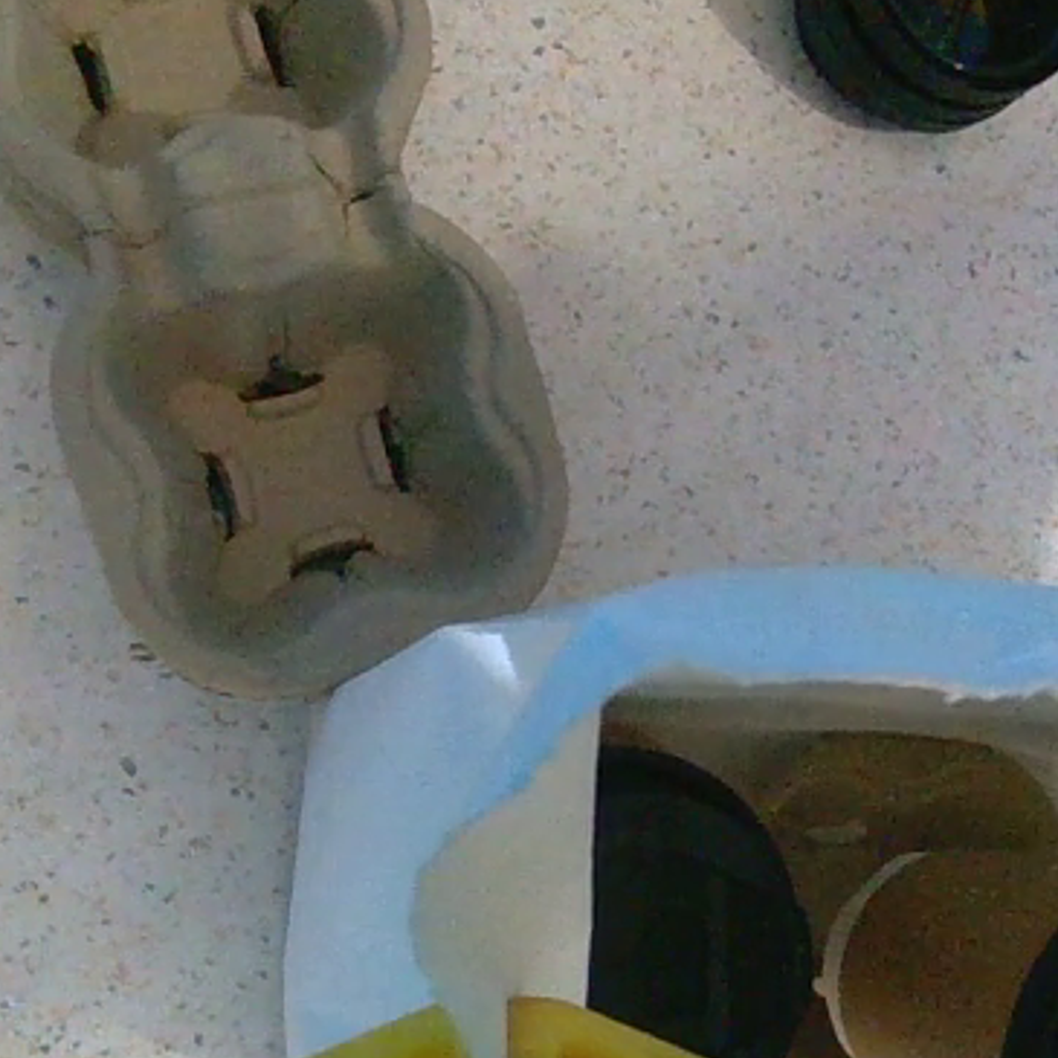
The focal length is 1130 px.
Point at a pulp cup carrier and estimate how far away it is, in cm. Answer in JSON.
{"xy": [273, 302], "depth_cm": 25.4}
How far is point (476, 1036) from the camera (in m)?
0.08
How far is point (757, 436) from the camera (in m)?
0.36
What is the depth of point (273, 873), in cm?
31.6
